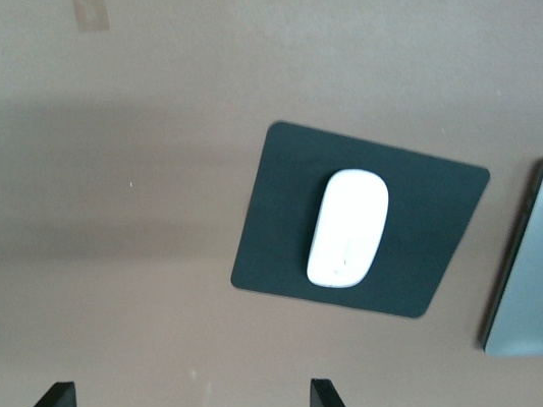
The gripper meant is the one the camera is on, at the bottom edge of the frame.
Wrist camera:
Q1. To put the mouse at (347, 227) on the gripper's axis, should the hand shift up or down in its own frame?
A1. Move the gripper up.

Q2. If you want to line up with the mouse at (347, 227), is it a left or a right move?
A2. Going by the photo, right.

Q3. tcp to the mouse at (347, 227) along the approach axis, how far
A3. 189 mm forward.

